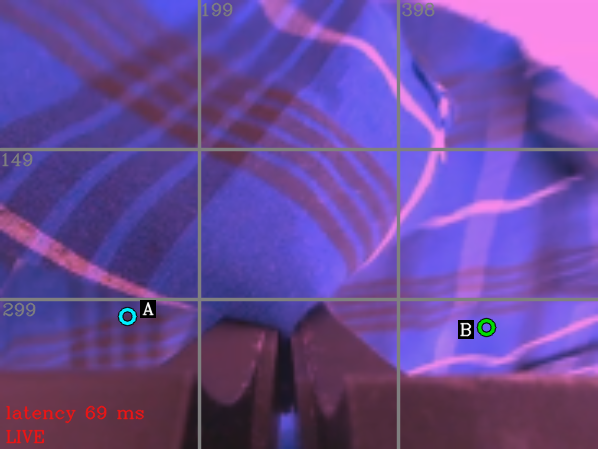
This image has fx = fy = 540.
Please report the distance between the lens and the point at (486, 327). roughly 31.7 centimetres
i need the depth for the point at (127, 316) roughly 18.4 centimetres
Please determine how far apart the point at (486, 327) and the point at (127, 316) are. roughly 21.6 centimetres
